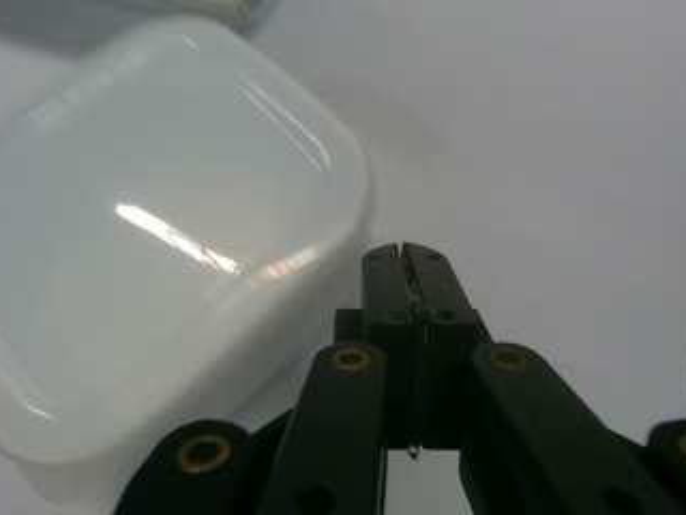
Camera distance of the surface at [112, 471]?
17.4 centimetres.

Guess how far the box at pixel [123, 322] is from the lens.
19.0 centimetres.

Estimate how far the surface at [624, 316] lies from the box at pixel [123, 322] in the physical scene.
19.7 centimetres.

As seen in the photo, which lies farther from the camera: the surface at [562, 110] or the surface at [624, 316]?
The surface at [562, 110].

